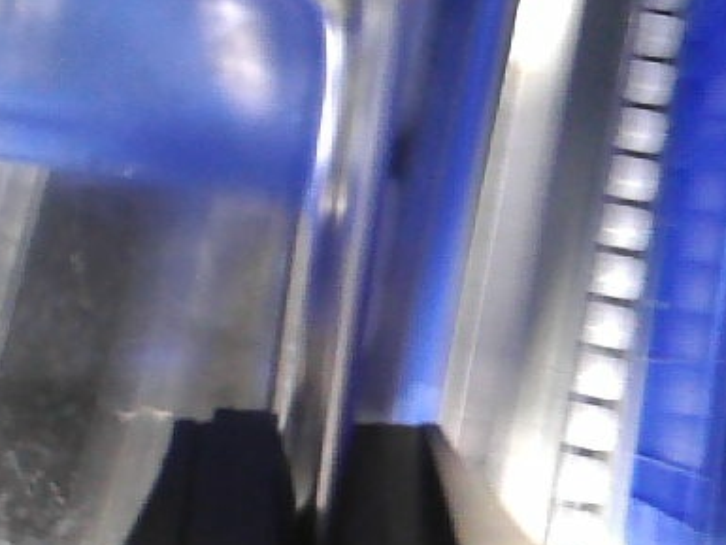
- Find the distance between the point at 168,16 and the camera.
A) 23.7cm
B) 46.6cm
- A)
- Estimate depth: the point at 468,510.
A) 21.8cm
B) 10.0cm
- B)
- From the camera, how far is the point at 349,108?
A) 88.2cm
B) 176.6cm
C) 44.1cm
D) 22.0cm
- D)
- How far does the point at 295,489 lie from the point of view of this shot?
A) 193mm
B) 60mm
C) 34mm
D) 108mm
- D)
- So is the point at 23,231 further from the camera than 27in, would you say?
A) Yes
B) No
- B)
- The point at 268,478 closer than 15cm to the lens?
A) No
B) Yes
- B)
